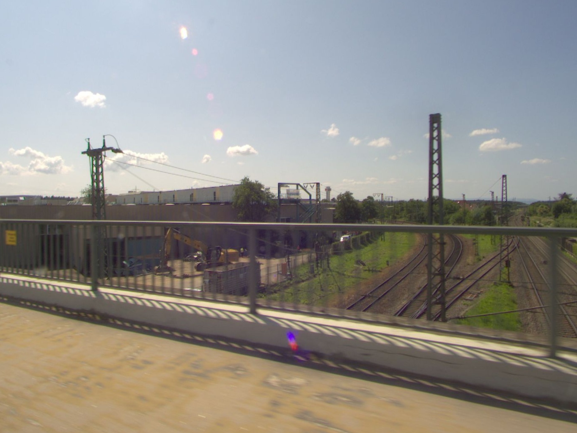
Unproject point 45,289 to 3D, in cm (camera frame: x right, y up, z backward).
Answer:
(-338, -98, -550)

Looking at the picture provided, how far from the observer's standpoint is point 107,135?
2266cm

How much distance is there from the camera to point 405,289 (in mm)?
49409

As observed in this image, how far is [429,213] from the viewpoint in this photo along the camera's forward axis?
1627 centimetres

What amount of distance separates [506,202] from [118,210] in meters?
57.6

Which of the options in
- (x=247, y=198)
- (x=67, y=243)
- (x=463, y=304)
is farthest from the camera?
(x=247, y=198)

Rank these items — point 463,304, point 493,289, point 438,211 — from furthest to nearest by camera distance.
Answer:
point 493,289
point 463,304
point 438,211

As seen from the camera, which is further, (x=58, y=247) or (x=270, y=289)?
(x=270, y=289)

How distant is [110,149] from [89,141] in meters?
1.74

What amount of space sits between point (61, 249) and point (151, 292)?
133 feet

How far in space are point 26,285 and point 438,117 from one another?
48.4 ft

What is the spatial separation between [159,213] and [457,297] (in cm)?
5036

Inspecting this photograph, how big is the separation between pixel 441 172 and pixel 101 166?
17679 millimetres

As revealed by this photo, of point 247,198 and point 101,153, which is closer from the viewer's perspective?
point 101,153

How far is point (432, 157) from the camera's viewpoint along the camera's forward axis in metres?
16.3

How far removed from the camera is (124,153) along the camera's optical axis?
2362 cm

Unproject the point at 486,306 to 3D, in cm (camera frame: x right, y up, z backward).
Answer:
(1827, -801, -4079)

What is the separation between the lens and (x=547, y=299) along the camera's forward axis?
150ft

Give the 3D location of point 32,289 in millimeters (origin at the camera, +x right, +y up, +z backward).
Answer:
(-3657, -1010, -5628)

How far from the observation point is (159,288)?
4620 cm

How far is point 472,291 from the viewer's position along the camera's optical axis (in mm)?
48805

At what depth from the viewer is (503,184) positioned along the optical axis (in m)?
52.6
